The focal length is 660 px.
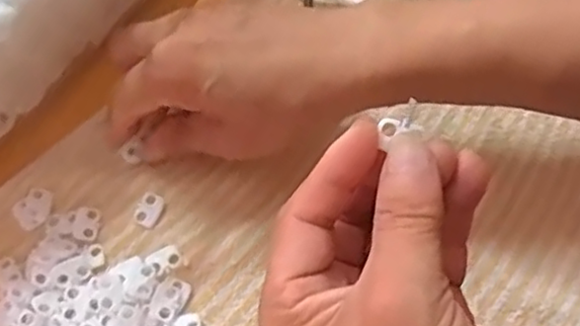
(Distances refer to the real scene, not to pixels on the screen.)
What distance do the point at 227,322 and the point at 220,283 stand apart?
2.0 cm

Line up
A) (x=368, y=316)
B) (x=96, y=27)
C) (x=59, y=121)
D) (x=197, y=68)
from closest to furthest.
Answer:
(x=368, y=316) < (x=197, y=68) < (x=96, y=27) < (x=59, y=121)

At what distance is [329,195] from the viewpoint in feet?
0.775

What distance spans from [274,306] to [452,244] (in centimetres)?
7.1

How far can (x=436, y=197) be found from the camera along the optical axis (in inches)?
8.78

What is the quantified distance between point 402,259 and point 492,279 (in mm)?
148

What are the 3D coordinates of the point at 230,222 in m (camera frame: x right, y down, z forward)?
(-0.031, 0.031, 0.348)

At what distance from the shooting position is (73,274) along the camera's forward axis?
1.065ft

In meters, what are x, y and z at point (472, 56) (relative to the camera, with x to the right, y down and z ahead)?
(0.080, -0.046, 0.293)

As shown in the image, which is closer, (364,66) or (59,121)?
(364,66)

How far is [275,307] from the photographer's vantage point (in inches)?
9.08

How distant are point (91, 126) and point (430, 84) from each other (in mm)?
182

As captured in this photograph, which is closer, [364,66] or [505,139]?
[364,66]

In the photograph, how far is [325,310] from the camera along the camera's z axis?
0.735 ft

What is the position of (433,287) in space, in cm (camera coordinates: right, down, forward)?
(4.3, 3.8, 20.4)

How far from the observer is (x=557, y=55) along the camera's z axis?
29.7cm

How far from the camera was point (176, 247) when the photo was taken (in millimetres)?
336

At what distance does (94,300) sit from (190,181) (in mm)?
79

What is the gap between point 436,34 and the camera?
0.291 metres

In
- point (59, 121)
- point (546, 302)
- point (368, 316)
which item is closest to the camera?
point (368, 316)

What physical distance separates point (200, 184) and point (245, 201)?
0.026m

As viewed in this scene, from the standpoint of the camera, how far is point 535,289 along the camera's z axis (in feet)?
1.094
